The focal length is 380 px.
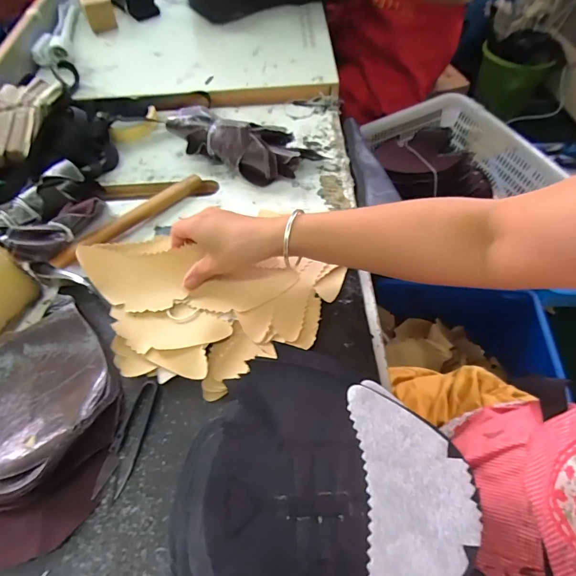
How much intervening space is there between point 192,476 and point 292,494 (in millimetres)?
70

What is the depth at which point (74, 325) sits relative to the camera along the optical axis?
0.382m

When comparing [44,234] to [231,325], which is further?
[44,234]

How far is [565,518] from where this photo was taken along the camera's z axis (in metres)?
0.225

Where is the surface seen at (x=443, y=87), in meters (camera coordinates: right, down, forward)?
(0.470, -0.604, 1.147)

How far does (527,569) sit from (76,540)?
0.343 metres

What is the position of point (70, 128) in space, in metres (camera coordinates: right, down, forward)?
(-0.310, -0.228, 0.544)

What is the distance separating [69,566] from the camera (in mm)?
292

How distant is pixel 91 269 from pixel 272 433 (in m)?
0.268

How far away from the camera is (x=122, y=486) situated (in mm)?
321

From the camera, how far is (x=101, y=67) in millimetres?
683

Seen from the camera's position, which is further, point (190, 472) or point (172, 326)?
point (172, 326)

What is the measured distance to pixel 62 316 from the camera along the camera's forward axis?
1.268 feet

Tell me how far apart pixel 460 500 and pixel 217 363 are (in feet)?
0.736

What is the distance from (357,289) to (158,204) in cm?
28.8

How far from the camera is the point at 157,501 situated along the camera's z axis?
0.314m

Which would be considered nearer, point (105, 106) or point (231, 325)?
point (231, 325)

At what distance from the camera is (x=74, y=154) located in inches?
20.96

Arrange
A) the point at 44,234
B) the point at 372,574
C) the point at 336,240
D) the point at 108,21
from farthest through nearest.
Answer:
the point at 108,21
the point at 44,234
the point at 336,240
the point at 372,574

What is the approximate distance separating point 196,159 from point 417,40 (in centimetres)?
75.7

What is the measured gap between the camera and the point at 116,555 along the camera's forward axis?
0.296 meters

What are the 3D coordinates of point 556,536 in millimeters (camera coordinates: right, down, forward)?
(163, 150, 230)

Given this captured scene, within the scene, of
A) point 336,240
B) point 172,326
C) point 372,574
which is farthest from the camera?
point 172,326
